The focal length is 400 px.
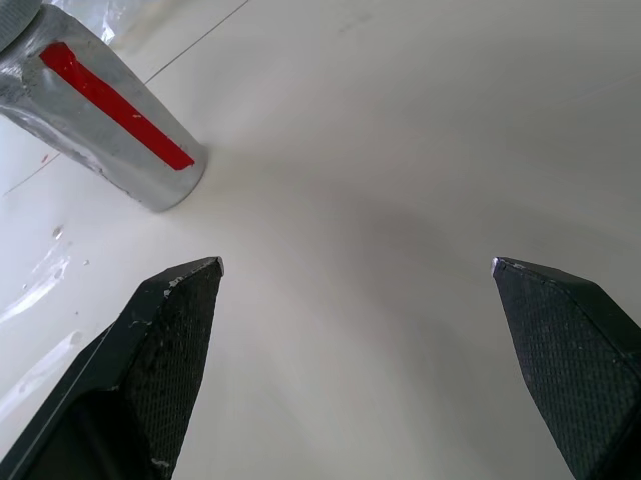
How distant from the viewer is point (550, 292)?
0.250 ft

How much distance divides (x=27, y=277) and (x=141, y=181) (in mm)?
105

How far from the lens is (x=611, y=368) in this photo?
61mm

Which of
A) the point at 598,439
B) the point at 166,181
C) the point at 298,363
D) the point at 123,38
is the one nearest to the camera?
the point at 598,439

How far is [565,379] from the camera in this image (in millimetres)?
72

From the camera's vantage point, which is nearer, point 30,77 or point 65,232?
point 30,77

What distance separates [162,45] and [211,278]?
0.290m

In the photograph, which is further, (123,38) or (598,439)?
(123,38)

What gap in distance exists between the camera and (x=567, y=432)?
70 millimetres

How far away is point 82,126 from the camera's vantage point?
0.562 feet

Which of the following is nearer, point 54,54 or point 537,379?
point 537,379

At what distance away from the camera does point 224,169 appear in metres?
0.213

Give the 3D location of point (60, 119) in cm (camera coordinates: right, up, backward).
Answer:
(-10.9, 5.2, -16.6)

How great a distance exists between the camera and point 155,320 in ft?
0.213

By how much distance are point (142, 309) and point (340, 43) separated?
204mm

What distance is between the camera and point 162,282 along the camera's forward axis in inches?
2.92

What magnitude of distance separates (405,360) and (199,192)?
0.144 meters

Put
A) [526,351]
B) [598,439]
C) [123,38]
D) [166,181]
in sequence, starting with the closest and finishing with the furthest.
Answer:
1. [598,439]
2. [526,351]
3. [166,181]
4. [123,38]

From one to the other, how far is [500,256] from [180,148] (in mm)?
165

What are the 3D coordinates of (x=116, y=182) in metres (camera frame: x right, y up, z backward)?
(-0.104, 0.030, -0.202)

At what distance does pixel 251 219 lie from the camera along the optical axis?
187 mm

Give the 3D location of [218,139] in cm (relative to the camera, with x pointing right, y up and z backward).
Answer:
(-5.7, 5.9, -22.6)

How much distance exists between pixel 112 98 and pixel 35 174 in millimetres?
167
